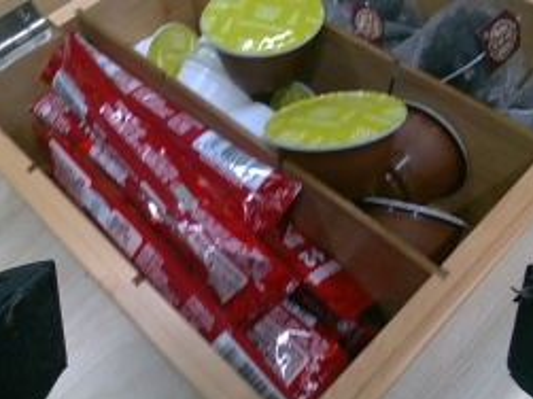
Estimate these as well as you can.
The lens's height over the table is 0.212 m.
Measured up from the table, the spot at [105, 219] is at 0.072 m.
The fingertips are 0.108 m off the table.
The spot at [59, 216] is 0.075 m above the table.
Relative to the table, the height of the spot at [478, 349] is 0.000 m.
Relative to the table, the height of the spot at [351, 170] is 0.077 m.
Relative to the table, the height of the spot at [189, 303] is 0.064 m.
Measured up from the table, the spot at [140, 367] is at 0.000 m.
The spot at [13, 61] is 0.071 m above the table.
